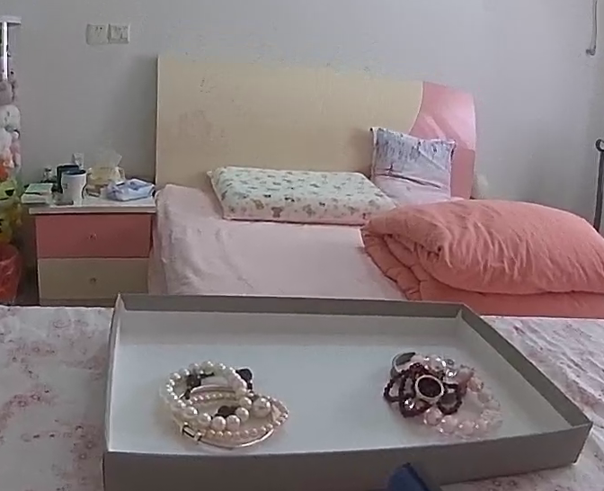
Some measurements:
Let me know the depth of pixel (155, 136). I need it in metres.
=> Approximately 2.24 m.
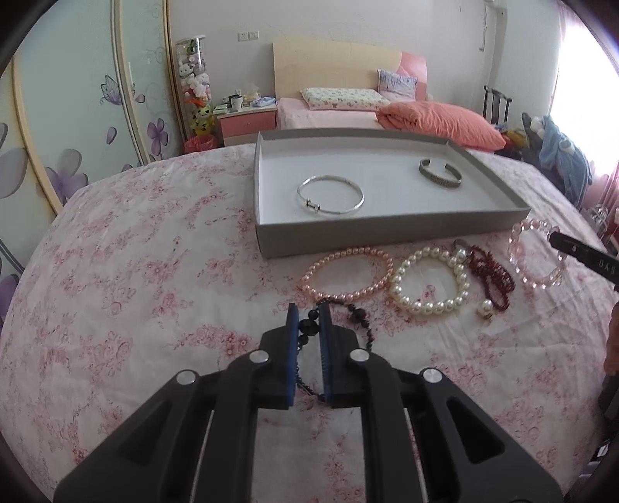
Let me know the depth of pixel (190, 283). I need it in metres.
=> Approximately 0.17 m.
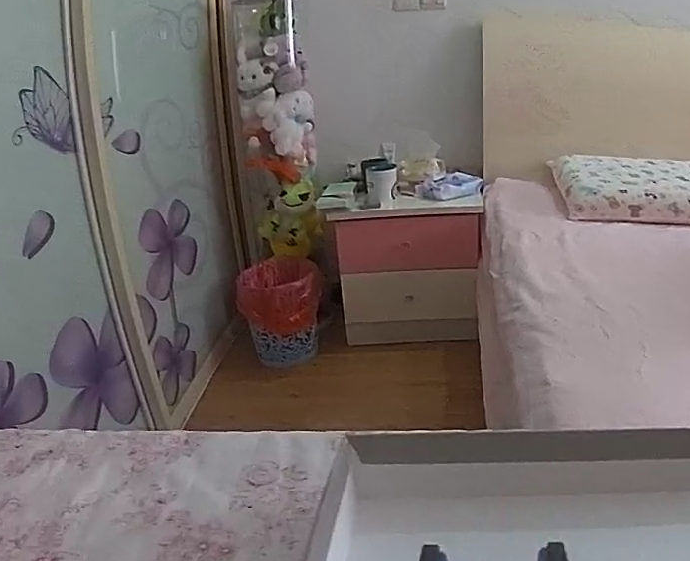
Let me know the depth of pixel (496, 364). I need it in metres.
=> Approximately 1.24 m.
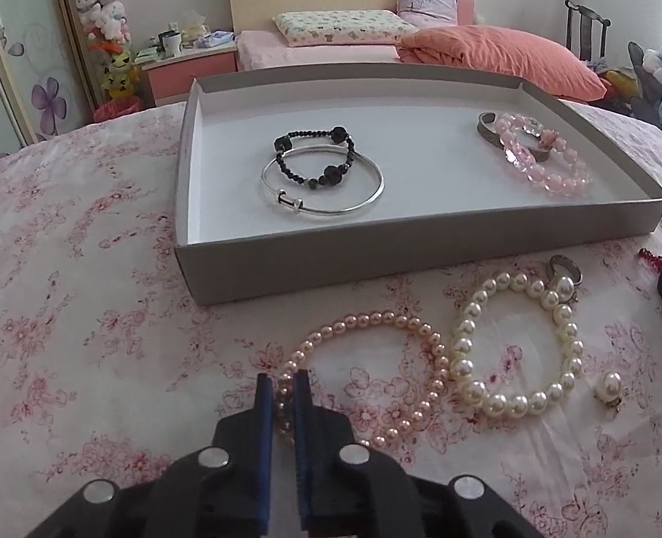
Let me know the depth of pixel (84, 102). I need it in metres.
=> Approximately 1.58 m.
